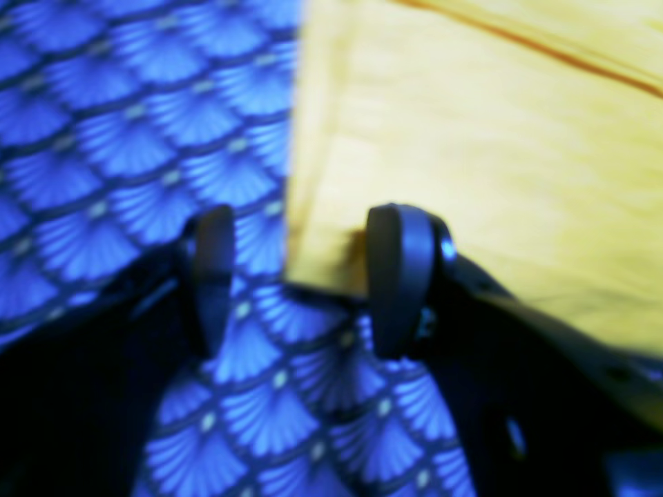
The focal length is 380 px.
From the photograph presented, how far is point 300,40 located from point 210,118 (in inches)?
1.99

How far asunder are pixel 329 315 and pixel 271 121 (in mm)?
78

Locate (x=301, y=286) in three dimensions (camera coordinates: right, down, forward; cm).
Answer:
(-1.1, 1.4, 13.6)

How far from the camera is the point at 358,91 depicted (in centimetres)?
15.1

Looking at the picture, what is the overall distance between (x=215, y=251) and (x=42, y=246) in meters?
0.073

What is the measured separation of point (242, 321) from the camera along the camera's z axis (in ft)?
0.428

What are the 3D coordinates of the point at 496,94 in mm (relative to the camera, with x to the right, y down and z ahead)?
(68, -64, 161)

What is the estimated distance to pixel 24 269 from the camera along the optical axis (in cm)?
11.9

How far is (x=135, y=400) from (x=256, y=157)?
9.6 cm

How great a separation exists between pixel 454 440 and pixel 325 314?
6.5cm

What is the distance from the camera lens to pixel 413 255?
0.284 feet

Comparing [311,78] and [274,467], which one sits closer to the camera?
[274,467]

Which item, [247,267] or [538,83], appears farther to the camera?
[538,83]

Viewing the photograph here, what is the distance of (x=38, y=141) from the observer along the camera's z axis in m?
0.128

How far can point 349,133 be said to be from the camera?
147mm

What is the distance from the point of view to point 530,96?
0.164 metres

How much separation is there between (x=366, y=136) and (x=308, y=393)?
0.323 feet

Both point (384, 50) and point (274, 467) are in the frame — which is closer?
point (274, 467)

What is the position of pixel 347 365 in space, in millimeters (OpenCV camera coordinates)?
(5, 42, 134)

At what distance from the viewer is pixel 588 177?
0.161 metres

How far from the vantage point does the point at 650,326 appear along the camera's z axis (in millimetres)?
152
